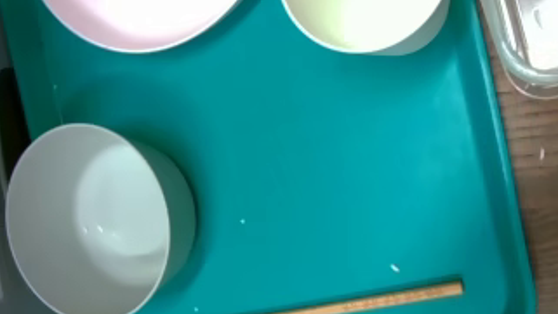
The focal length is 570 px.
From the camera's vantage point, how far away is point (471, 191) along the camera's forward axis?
303 millimetres

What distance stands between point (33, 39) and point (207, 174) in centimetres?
15.9

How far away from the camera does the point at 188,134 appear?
1.236 feet

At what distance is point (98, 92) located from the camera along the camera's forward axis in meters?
0.40

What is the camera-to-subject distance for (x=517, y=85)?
0.945 ft

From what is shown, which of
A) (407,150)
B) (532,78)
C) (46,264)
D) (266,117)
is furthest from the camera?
(46,264)

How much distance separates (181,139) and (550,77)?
22.8 centimetres

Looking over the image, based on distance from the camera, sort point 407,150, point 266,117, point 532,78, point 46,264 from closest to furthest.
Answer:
point 532,78 < point 407,150 < point 266,117 < point 46,264

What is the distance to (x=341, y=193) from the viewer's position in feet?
1.10

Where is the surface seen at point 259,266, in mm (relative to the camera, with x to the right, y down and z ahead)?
(-11, 69, 360)

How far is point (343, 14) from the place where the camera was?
9.82 inches

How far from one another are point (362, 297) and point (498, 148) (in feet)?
0.40

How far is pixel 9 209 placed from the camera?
375 mm

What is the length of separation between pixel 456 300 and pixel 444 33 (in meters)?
0.15

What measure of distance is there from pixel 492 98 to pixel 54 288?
0.29m

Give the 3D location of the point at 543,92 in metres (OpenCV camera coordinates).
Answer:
(0.140, -0.035, 0.284)

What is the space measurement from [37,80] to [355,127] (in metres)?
0.23

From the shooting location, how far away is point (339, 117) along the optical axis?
333 millimetres

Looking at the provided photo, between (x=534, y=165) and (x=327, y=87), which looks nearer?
(x=534, y=165)

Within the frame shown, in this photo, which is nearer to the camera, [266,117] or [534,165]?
[534,165]

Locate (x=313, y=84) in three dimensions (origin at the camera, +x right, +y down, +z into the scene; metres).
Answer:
(0.022, -0.043, 0.339)

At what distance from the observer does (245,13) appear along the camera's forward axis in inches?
14.01

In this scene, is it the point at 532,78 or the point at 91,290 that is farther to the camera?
the point at 91,290
